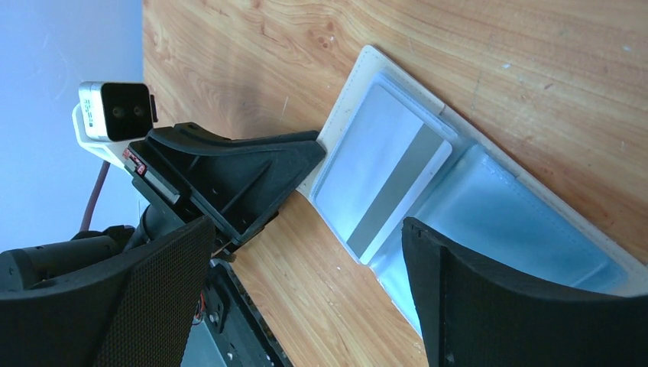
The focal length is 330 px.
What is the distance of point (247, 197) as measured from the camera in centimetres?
22.4

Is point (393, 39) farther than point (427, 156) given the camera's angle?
Yes

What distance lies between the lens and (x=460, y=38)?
14.1 centimetres

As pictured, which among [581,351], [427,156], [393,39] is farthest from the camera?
[393,39]

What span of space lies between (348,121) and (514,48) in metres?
0.089

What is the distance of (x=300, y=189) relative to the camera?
0.243 meters

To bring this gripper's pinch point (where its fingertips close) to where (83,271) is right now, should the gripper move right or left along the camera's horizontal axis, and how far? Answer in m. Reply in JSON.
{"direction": "left", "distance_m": 0.056}

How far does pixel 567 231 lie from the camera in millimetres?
118

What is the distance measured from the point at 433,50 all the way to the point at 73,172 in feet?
2.201

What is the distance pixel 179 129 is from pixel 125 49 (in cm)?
39.7

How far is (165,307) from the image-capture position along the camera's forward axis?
10.2 cm

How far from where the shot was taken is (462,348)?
0.087m

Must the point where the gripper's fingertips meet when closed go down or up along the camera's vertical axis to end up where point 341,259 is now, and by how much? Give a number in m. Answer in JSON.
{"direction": "down", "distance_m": 0.034}

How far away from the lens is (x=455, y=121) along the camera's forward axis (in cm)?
14.8

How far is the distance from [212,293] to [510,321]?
16.00 inches

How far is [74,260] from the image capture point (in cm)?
21.4

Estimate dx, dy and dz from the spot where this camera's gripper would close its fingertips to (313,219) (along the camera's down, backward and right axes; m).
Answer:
(0.009, -0.094, 0.001)

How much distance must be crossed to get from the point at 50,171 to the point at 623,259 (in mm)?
737

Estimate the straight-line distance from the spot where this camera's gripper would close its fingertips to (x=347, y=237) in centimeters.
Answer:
5.5

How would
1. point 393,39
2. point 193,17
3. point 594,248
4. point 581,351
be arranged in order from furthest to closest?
point 193,17, point 393,39, point 594,248, point 581,351

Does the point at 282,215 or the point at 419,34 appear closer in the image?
the point at 419,34

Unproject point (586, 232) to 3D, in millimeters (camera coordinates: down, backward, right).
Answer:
(18, -118, 96)

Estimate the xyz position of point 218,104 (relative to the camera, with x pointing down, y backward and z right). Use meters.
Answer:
(-0.080, -0.338, -0.106)

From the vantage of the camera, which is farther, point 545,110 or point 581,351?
point 545,110

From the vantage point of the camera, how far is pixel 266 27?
0.251 meters

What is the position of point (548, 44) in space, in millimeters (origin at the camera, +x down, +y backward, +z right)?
(-50, -118, 83)
